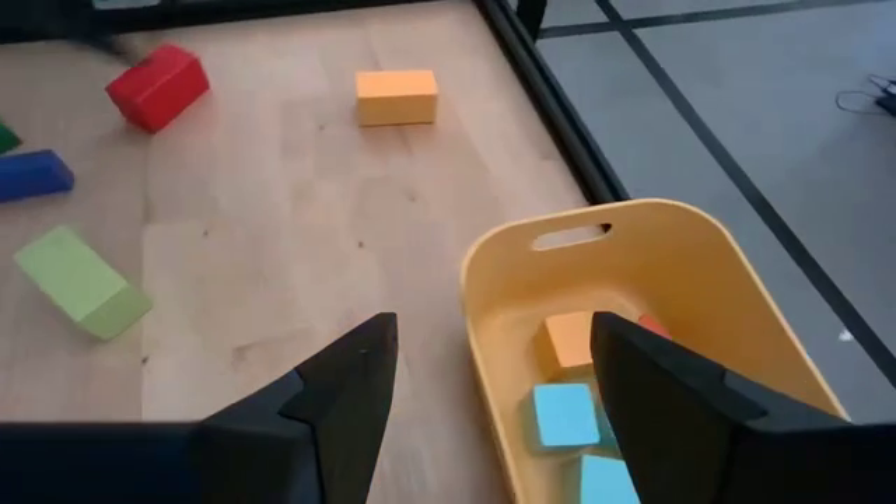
Q1. In terms of the image's left and right, which way does the orange cube at column 396, row 93 go to reach the red cube at column 163, row 84? Return JSON.
A1. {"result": "left"}

Q2. Given the fingertips' 0.3 meters straight-line range, does the light-blue cube at column 562, row 399 lie out of range? Return JSON.
A2. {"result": false}

Q3. Which horizontal direction in the frame leads the yellow tray at column 664, row 268 to the orange cube at column 396, row 93? Return JSON.
A3. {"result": "left"}

Q4. On the screen, to get to the orange cube at column 396, row 93, which vertical direction does the yellow tray at column 664, row 268 need to take? Return JSON.
A4. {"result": "up"}

Q5. camera-relative depth of the light-blue cube at column 562, row 399 versus the orange cube at column 396, row 93: closer or farther? Return JSON.
A5. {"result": "closer"}

